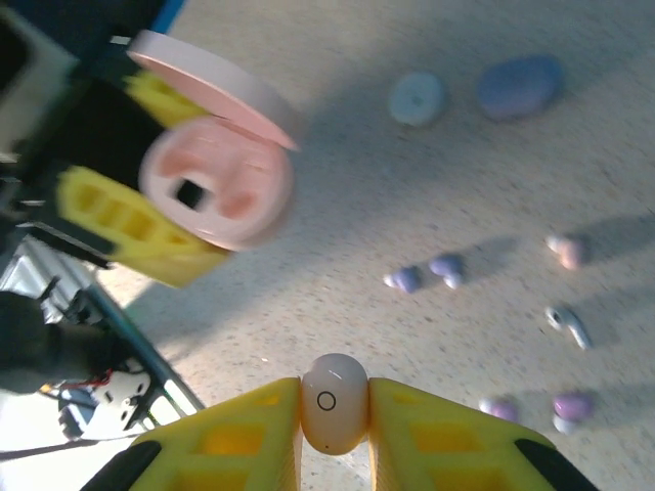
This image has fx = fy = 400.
Need depth of pixel (x=347, y=251) from the camera.
A) 35.9 centimetres
B) 15.7 centimetres
C) 23.7 centimetres
D) 54.2 centimetres
A
quick q: pixel (x=15, y=81) farther from cam than pixel (x=515, y=407)?
A) Yes
B) No
B
For this image, determine the depth of pixel (x=497, y=305).
A) 28.9 centimetres
B) 42.0 centimetres
C) 19.9 centimetres
A
